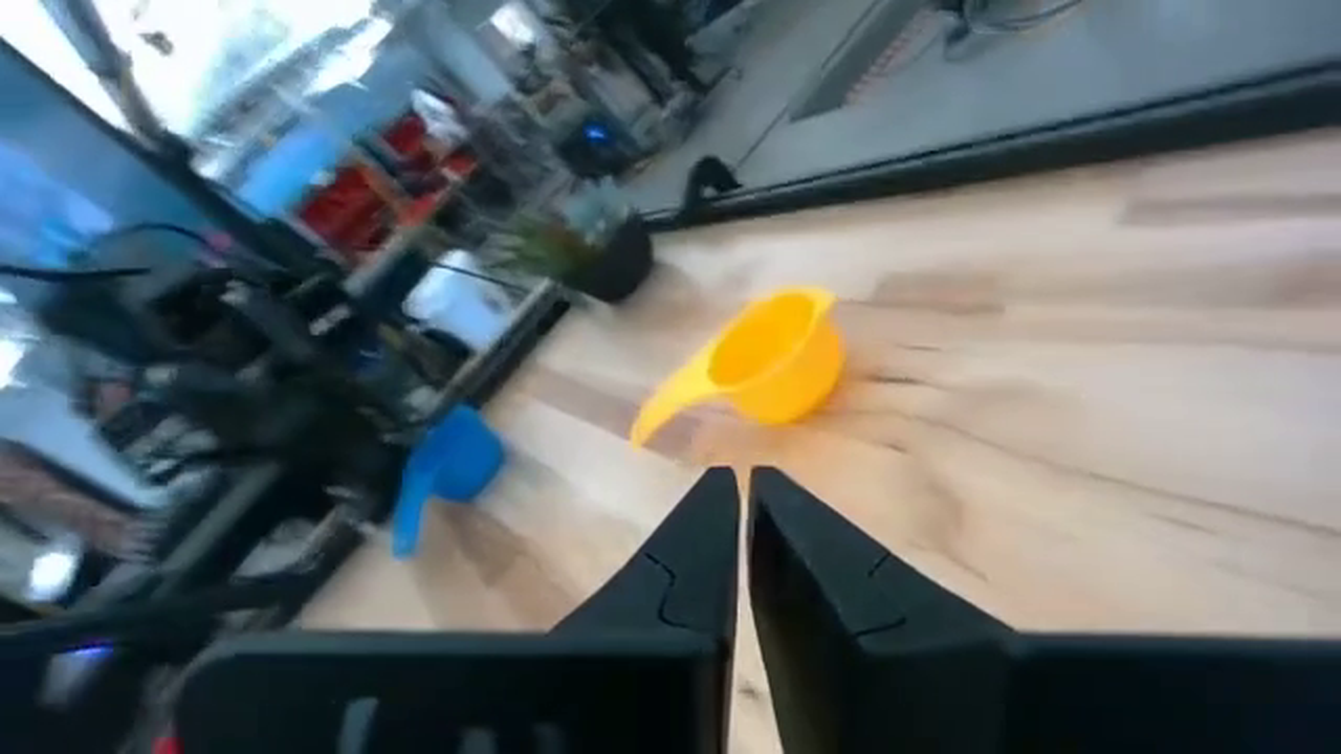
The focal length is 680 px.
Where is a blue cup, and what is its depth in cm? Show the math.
Pixel: (453, 463)
Edge pixels: (392, 523), (488, 427)
Span in pixels = √((488 − 392)² + (523 − 427)²) = 136 px
Actual span ≈ 10.9 cm
Distance = focal length × actual span / span in pixels = 680 × 10.9 / 136 = 54.5 cm
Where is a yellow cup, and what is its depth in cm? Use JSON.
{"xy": [770, 388], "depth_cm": 34.1}
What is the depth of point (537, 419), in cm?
60.0
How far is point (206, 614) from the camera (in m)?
0.637
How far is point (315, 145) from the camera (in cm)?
400.8
